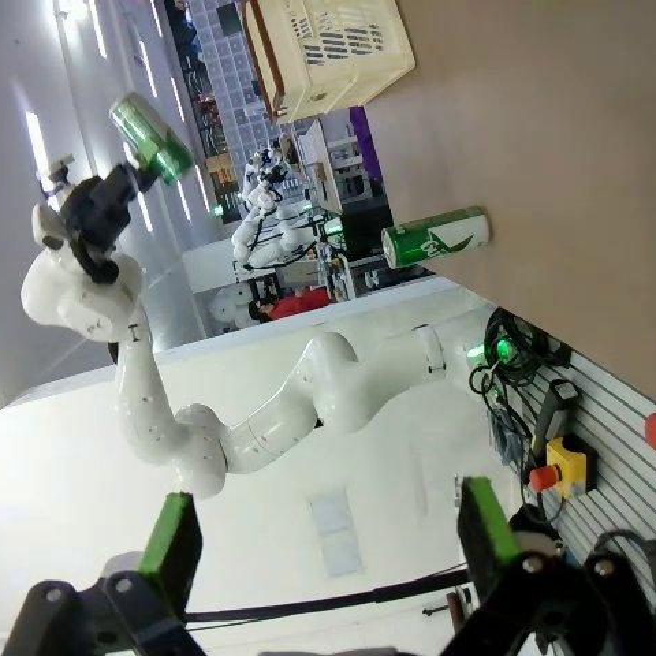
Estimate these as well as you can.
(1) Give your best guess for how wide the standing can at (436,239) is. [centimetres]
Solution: 5.1cm
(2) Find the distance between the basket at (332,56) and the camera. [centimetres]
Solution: 60.9cm
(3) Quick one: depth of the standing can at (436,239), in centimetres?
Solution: 57.4cm
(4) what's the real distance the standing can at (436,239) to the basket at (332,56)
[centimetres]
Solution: 30.0cm
